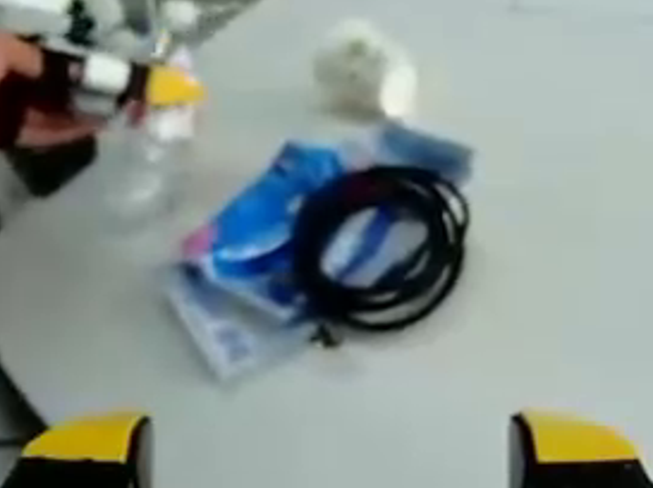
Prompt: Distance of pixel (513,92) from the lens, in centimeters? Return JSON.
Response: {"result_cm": 37.9}

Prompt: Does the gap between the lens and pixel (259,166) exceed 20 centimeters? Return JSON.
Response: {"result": true}

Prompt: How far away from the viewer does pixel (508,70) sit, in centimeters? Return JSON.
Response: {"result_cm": 40.2}

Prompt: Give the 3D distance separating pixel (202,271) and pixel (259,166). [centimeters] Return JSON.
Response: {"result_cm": 13.7}

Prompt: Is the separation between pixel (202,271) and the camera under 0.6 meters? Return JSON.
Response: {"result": true}

